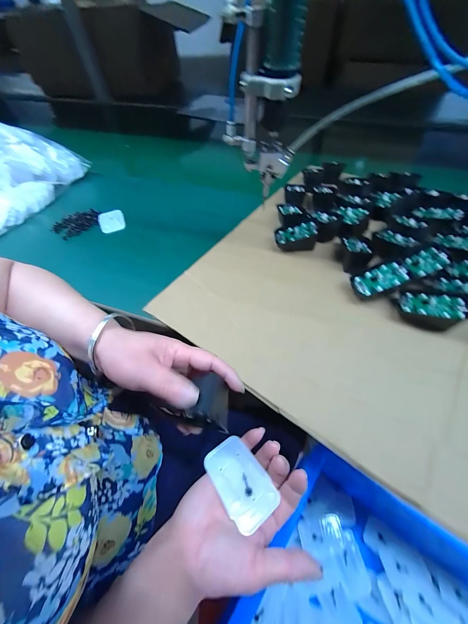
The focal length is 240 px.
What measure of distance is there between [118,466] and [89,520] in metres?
0.072

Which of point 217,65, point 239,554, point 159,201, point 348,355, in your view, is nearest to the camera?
point 239,554

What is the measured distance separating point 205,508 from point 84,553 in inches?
3.55

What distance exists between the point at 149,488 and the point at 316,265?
1.232 feet

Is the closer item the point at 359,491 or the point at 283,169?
the point at 283,169

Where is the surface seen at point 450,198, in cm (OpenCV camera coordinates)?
(35.9, -18.8, 39.3)

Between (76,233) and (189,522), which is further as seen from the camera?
(76,233)

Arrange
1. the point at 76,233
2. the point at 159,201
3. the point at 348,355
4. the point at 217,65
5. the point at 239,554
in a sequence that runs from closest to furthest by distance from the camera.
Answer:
the point at 239,554
the point at 348,355
the point at 76,233
the point at 159,201
the point at 217,65

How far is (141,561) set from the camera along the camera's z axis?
0.646 ft

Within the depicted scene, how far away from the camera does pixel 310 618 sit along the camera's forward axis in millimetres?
328

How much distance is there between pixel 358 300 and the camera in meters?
0.332

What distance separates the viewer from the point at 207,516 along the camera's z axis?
0.200 m

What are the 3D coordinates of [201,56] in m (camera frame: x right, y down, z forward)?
(-0.187, -1.481, 1.375)

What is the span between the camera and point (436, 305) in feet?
0.953

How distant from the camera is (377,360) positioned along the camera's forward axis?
0.935 ft

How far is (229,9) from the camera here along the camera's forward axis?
201 millimetres

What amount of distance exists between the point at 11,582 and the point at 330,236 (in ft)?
1.584

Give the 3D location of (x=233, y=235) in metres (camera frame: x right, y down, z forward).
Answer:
(0.000, -0.139, 0.431)

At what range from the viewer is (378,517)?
0.384 m

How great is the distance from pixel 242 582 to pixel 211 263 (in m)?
0.350

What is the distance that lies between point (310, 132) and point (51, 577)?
43.0 centimetres

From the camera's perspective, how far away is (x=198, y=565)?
6.94 inches

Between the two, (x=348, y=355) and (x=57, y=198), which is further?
(x=57, y=198)
